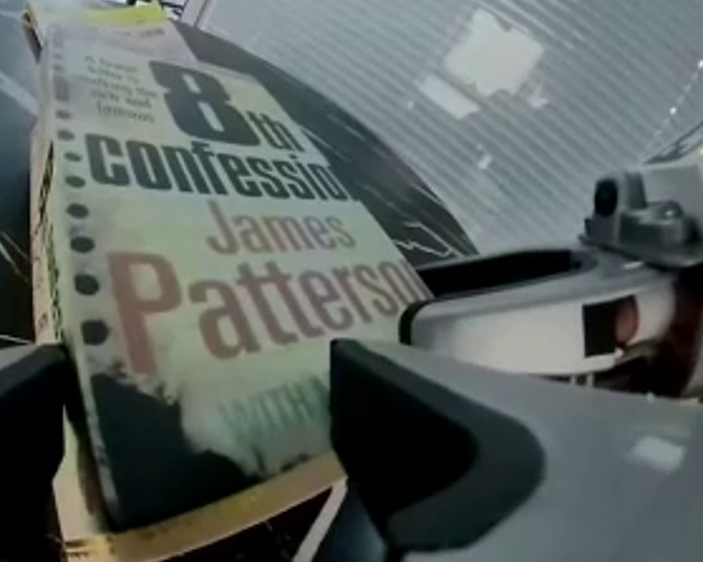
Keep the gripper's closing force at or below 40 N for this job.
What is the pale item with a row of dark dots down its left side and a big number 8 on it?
It is a book titled 8th Confession.
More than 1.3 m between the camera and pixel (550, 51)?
No.
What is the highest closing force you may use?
The highest closing force I may use is 40 N.
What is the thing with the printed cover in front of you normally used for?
Reading.
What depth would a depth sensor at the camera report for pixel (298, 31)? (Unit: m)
0.662 m.
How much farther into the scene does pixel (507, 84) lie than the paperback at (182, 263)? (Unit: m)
0.465 m.
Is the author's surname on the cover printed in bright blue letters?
No, in reddish letters.
